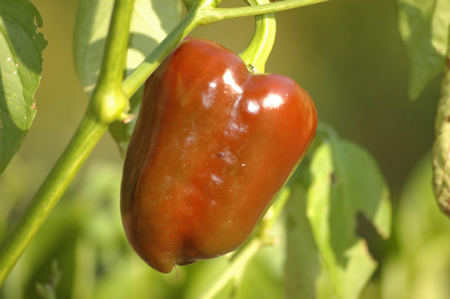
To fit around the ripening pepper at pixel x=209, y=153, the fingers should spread 7 cm.
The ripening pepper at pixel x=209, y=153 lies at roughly 36 cm from the camera.
